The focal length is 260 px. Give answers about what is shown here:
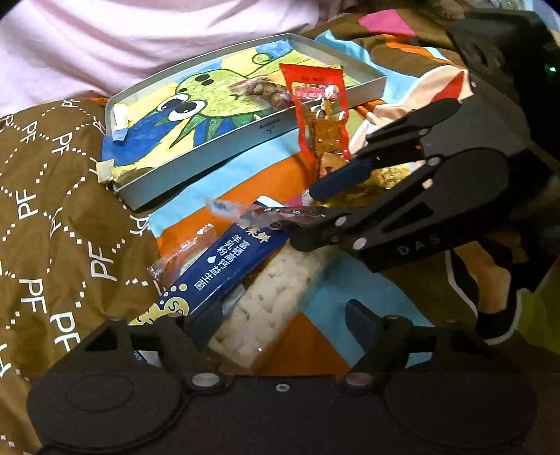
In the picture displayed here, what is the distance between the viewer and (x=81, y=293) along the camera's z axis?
0.486ft

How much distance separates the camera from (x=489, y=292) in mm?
148

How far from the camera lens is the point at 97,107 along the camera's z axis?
0.27 metres

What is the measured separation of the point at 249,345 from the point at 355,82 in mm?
356

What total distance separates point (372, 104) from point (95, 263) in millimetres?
348

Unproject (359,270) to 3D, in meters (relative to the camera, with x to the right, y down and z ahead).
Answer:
(0.058, 0.022, 0.190)

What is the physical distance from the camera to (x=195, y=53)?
1.173 feet

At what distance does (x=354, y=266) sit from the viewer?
0.635 ft

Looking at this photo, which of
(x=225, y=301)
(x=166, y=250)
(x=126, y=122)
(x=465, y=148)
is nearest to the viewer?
(x=465, y=148)

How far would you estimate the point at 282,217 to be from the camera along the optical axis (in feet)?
0.61

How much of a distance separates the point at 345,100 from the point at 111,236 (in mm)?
269

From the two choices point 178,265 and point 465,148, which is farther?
point 178,265

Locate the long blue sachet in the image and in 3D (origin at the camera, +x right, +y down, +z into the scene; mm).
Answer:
[228,269], at (-36, 18, 167)

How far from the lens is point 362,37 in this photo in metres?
0.34

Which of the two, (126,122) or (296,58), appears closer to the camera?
(126,122)

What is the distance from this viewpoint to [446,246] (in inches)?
3.91

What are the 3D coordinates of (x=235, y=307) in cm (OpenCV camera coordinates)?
(-3.0, 4.1, 15.8)

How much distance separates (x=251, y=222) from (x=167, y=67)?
38.0 centimetres
